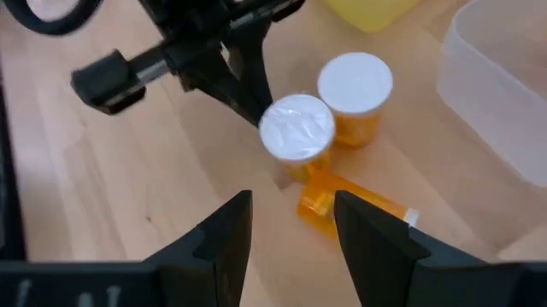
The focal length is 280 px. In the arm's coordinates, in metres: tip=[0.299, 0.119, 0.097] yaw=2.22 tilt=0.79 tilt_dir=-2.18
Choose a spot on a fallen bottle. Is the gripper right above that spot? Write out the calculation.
Fallen bottle: at (320, 199)
Going straight down, the gripper lands at: (326, 226)
Gap right in the image ≈ -0.002 m
Gap up in the image ≈ 0.018 m
Image right, in the arm's axes = (cos(yaw), sin(yaw)) = (cos(2.22), sin(2.22)) = (-0.605, 0.797)
Image up, in the arm's axes = (-sin(yaw), cos(yaw)) = (-0.797, -0.605)
Move = gap right × image right + gap up × image up = -0.002 × (-0.605, 0.797) + 0.018 × (-0.797, -0.605) = (-0.013, -0.012) m
Goal = tip + move = (0.299, 0.119) + (-0.013, -0.012) = (0.286, 0.107) m
Distance to move = √((-0.013)² + (-0.012)²) = 0.018 m
Lined up (within 0.02 m)? 0.018 < 0.02, so yes
